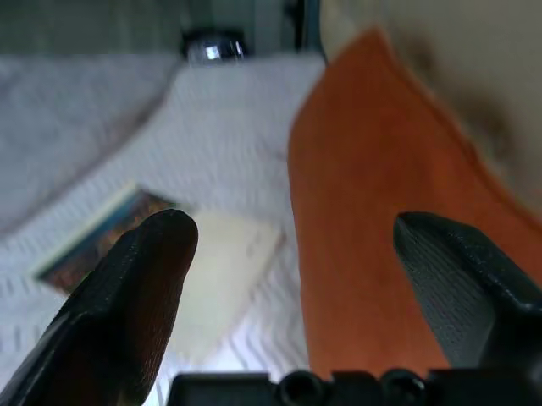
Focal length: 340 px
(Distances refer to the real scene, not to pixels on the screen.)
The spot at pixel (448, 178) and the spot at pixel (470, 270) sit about 22 centimetres from each other.
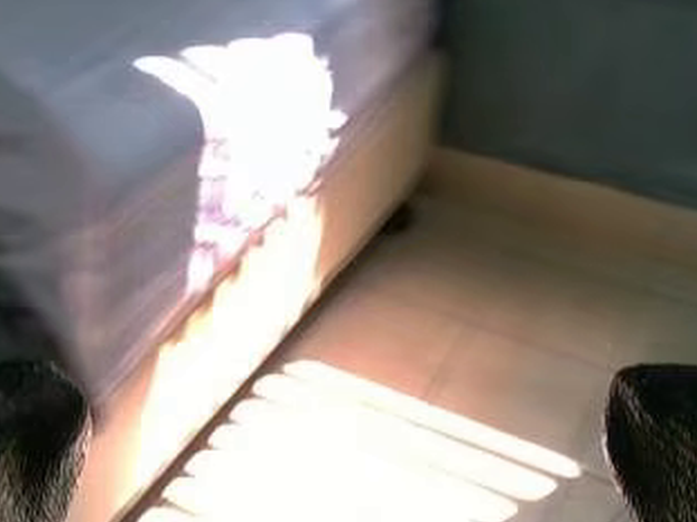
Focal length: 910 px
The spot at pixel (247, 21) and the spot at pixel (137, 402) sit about 39 centimetres from each other.
